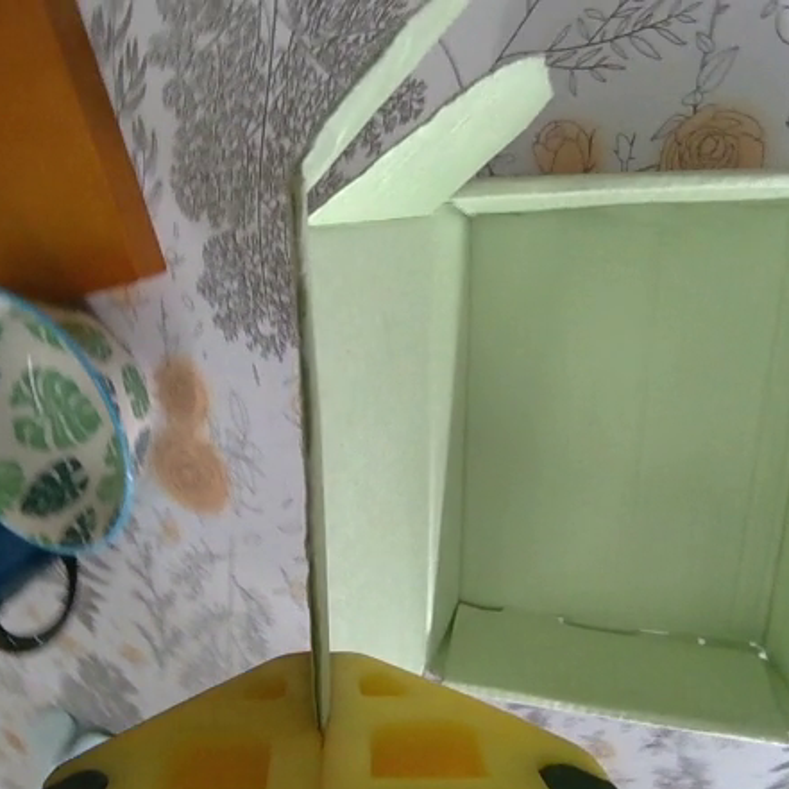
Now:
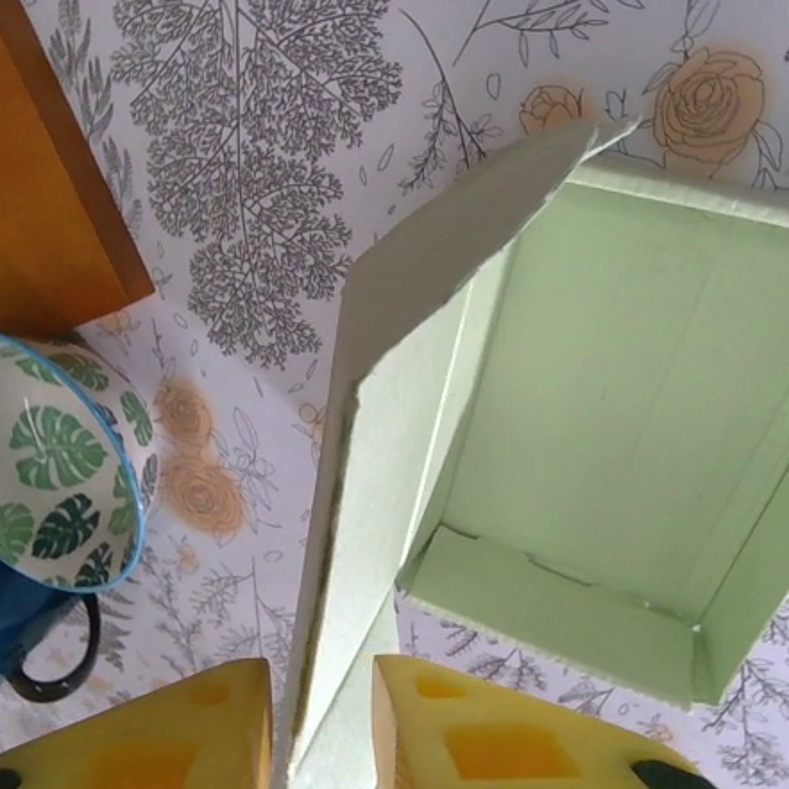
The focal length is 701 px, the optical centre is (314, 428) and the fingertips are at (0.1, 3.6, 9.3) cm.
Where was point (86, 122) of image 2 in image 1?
[118, 99]
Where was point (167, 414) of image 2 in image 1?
[165, 390]
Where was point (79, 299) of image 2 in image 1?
[92, 270]
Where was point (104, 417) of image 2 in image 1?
[104, 387]
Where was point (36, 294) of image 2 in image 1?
[51, 260]
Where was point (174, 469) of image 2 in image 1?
[166, 444]
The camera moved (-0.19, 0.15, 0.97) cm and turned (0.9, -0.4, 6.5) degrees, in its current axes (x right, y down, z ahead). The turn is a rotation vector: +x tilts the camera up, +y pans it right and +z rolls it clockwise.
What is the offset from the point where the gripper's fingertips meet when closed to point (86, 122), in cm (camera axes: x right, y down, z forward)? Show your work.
Same point in image 1: (118, 99)
Lens distortion: small
With the camera's turn undone = (118, 99) rotated by (-0.9, 0.4, -6.5) degrees = (90, 137)
Parallax in y = 137 − 122 = 15 px
Pixels from centre = 137 − 428 = -291 px
Depth = (focal length × move down − pixels from centre × move ahead) ÷ parallax = (701 × 0.15 − (-291) × 0.97) ÷ 15 = (105.15 − (-282.27)) ÷ 15 = 387.42 ÷ 15 = 25.8 cm
Right of the camera ≈ -8.5 cm
Down from the camera ≈ -11.4 cm
From the fingertips = (right, down, depth) − fingertips = (-8.5, -11.4, 25.8) − (0.1, 3.6, 9.3) = (-8.6, -15.0, 16.5) cm
Between the fingers? no
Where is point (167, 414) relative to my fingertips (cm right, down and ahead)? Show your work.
Same point in image 1: (165, 390)
Lens distortion: small
With the camera's turn undone = (165, 390) rotated by (-0.9, 0.4, -6.5) degrees = (167, 418)
Parallax in y = 418 − 414 = 4 px, too small to triangulate
Depth ≈ 31.5 cm
Right of the camera = (x − centre x) × depth ÷ focal length = (167 − 314) × 31.5 ÷ 701 = -6.6 cm
Down from the camera = (y − centre y) × depth ÷ focal length = (414 − 428) × 31.5 ÷ 701 = -0.6 cm
From the fingertips = (right, down, depth) − fingertips = (-6.6, -0.6, 31.5) − (0.1, 3.6, 9.3) = (-6.7, -4.2, 22.2) cm
Between the fingers? no
